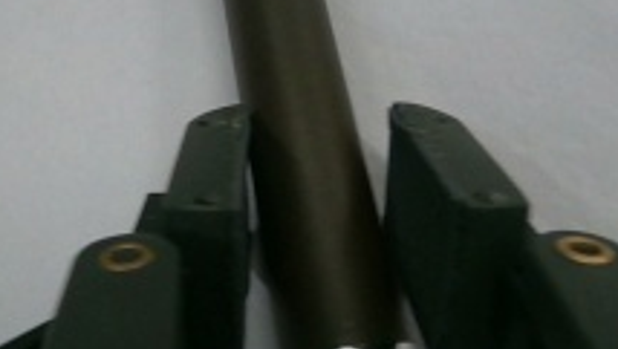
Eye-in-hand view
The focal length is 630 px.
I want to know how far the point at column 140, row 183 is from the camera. 4.5 in
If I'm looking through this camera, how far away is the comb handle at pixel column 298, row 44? 4.0 in
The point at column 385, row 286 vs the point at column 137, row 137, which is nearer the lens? the point at column 385, row 286
